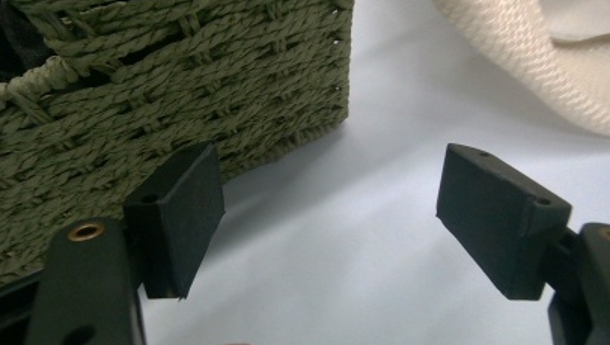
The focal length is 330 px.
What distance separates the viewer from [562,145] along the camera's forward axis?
15.6 centimetres

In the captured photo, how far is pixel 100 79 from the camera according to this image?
0.093m

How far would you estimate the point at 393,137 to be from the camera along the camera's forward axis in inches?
6.37

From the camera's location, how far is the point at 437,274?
127mm

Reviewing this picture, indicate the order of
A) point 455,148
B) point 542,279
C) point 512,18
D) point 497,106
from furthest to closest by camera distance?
point 497,106
point 512,18
point 455,148
point 542,279

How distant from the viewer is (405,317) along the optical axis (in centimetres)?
11.9

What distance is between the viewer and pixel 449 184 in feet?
0.321

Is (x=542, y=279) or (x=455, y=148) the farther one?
(x=455, y=148)

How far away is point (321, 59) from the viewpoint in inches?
4.90

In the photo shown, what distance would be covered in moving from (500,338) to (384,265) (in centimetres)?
4.6

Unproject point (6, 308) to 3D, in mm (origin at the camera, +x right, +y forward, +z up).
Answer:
(-57, 63, -26)

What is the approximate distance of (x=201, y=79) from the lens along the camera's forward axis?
0.106 m

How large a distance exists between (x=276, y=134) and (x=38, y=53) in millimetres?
82

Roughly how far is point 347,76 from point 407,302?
0.305 ft

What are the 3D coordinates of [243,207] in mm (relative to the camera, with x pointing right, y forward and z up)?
(-27, 145, -15)

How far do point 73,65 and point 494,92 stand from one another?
0.187 meters

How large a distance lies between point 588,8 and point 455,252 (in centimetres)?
18.4

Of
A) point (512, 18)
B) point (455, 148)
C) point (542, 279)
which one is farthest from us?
point (512, 18)

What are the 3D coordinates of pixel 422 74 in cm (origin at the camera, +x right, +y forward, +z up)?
(6.7, 18.5, 5.6)

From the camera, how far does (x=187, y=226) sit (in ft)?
0.263

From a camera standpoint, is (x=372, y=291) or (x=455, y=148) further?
(x=372, y=291)

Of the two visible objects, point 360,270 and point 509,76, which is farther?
point 509,76

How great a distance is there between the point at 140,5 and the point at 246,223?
0.088 meters
